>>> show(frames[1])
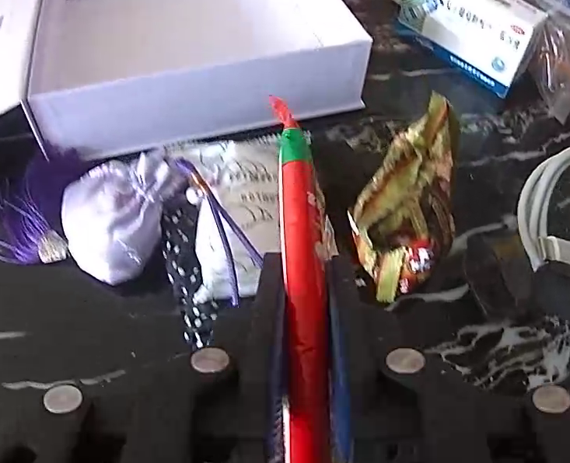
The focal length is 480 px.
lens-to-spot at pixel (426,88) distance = 358 mm.
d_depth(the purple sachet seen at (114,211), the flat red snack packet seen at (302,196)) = 111 mm.
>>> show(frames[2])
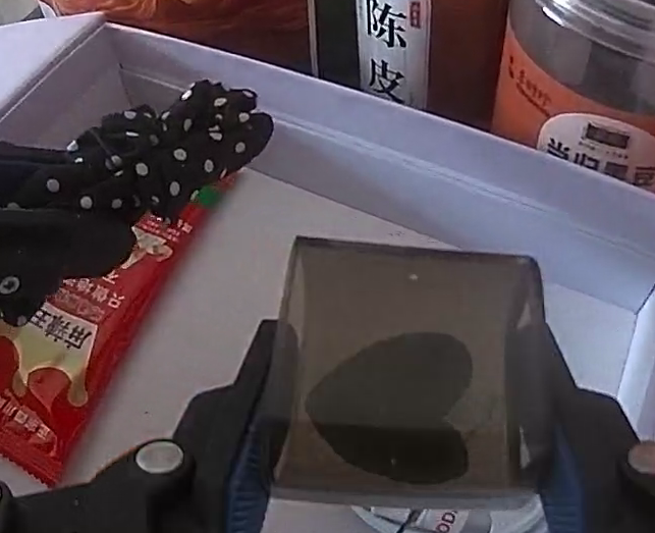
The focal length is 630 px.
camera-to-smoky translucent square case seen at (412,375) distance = 91 mm.
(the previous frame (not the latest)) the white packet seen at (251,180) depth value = 234 mm.
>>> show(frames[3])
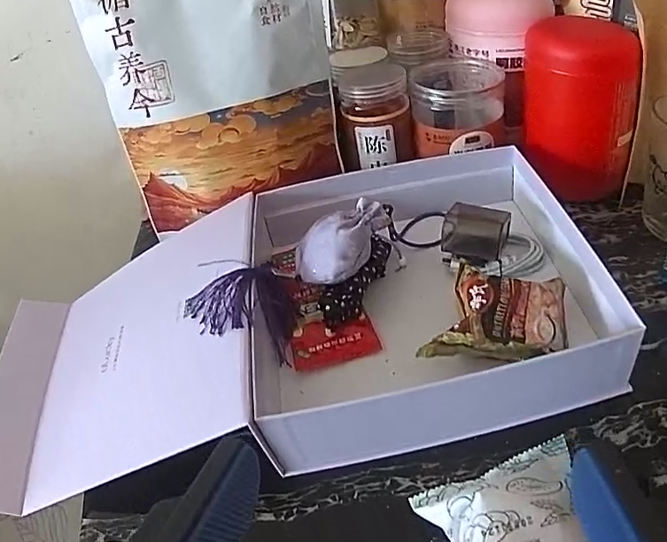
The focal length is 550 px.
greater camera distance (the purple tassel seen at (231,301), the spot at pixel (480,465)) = The purple tassel seen at (231,301).
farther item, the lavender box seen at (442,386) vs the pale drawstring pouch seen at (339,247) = The pale drawstring pouch.
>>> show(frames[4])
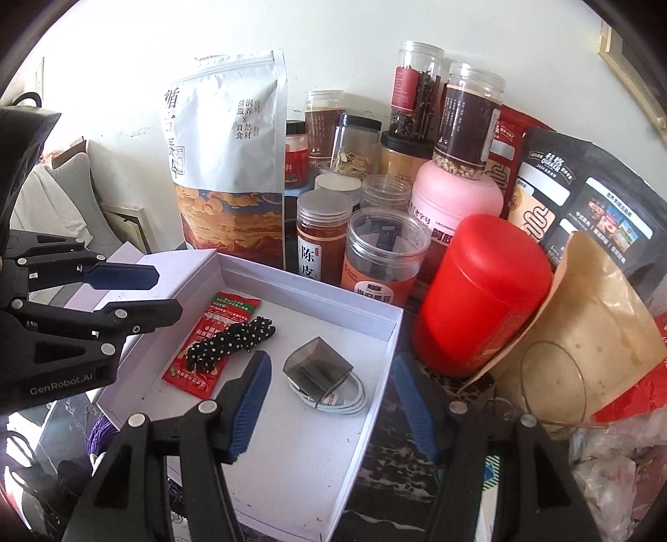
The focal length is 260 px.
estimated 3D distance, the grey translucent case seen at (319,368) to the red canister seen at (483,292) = 146 mm.
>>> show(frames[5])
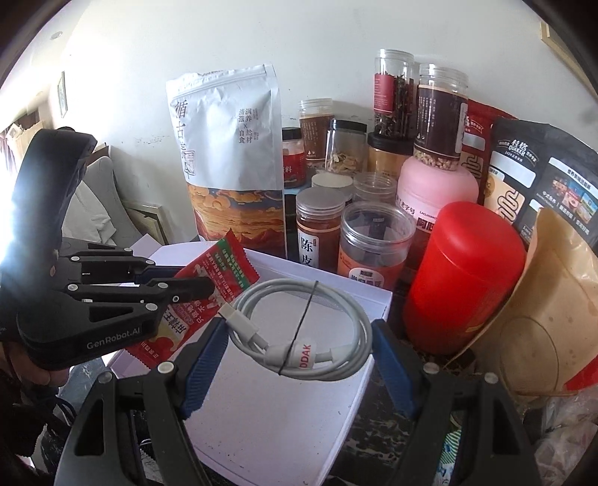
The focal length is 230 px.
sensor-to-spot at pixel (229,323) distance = 111 mm.
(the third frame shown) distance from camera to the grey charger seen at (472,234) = 378 mm.
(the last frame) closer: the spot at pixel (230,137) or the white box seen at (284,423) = The white box seen at (284,423).
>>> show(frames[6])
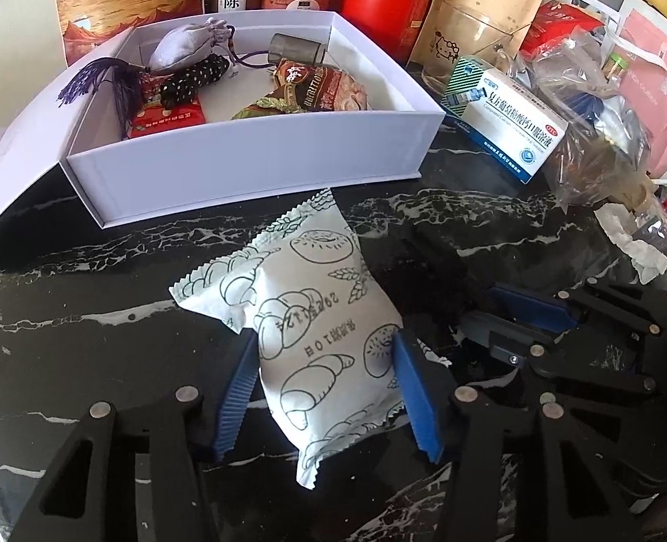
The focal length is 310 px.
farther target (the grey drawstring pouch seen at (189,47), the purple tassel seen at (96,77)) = The grey drawstring pouch.
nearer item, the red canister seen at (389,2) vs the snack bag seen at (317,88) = The snack bag.
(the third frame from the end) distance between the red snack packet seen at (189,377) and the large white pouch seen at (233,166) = 216 mm.
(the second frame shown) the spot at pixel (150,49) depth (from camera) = 219 mm.
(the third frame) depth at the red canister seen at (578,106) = 393 mm.
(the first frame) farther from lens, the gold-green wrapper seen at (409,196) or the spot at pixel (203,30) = The spot at pixel (203,30).
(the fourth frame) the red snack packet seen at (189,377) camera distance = 221 mm.
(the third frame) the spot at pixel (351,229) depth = 370 mm.
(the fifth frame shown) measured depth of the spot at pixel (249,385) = 210 mm.
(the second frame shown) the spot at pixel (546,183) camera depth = 174 mm.
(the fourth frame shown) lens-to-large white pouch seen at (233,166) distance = 216 mm.
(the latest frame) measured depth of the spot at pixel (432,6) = 229 mm.
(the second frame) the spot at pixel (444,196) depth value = 201 mm.
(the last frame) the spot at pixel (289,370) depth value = 100 mm.
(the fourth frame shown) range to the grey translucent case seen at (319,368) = 207 mm.
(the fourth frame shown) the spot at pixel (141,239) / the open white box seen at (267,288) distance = 760 mm.
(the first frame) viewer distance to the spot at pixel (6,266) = 249 mm.
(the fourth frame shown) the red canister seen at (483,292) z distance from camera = 171 mm.
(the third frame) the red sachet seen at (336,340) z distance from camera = 372 mm.
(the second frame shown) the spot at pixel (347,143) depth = 205 mm.
